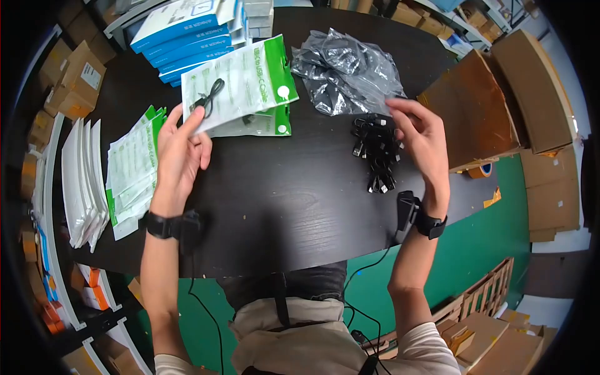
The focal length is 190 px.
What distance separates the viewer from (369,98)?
36.1 centimetres

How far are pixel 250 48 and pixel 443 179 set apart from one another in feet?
1.094

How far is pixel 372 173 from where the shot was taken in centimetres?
36.4

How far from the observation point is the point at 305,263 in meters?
0.333

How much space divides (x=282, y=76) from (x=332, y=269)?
1.518 ft

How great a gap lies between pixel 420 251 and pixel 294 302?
29.2 cm

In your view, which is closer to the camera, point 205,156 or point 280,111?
point 205,156

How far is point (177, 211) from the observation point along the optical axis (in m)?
0.228

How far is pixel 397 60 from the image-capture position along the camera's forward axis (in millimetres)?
2017

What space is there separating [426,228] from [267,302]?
1.225ft

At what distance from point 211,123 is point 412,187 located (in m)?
0.405

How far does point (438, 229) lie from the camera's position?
23.5cm

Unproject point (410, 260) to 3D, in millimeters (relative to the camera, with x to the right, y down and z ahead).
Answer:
(195, 138, 285)

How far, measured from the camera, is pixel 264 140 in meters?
0.350

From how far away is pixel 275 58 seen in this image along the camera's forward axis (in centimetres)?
22.2

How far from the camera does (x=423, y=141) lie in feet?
0.695

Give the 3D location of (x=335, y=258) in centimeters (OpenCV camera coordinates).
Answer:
(6.4, 14.0, 33.6)

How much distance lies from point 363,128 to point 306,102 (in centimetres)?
12.9

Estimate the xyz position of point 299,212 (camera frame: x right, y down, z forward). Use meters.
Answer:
(-0.002, 0.051, 0.339)
